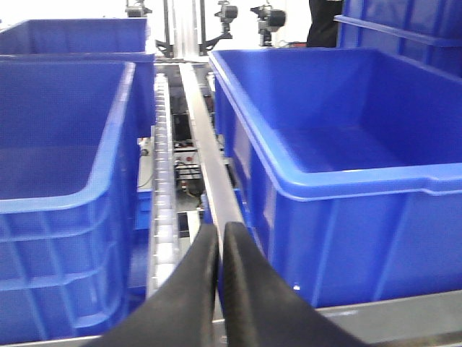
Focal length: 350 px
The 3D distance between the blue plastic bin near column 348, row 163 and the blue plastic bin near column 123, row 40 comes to 0.759 m.
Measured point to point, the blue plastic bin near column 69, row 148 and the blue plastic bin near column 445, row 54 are 0.794 m apart.
